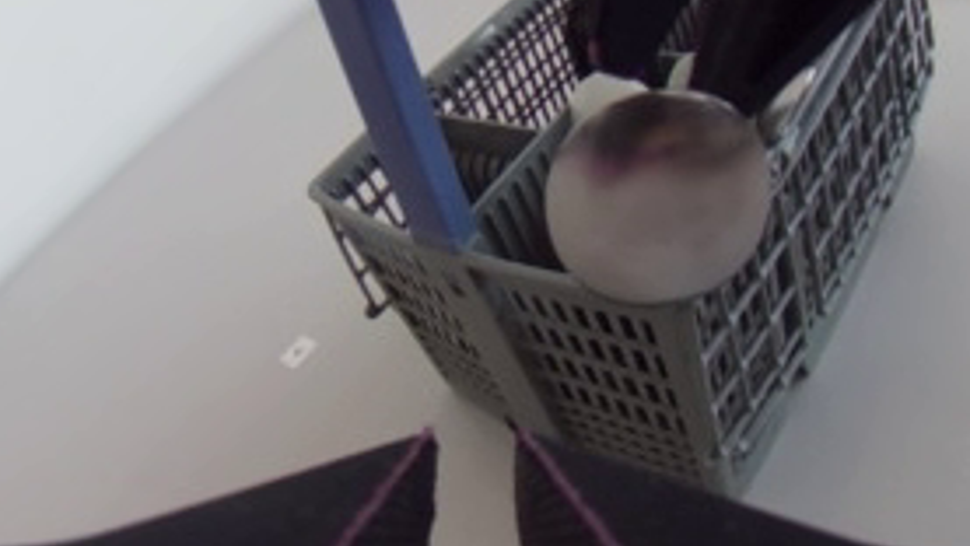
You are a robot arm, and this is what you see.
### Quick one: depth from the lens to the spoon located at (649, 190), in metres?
Looks like 0.130 metres.

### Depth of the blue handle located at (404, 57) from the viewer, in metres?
Roughly 0.188 metres.

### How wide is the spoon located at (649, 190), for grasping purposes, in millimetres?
About 40 millimetres, judging by the image.

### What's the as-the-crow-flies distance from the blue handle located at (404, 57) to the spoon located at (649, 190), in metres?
roughly 0.083 metres

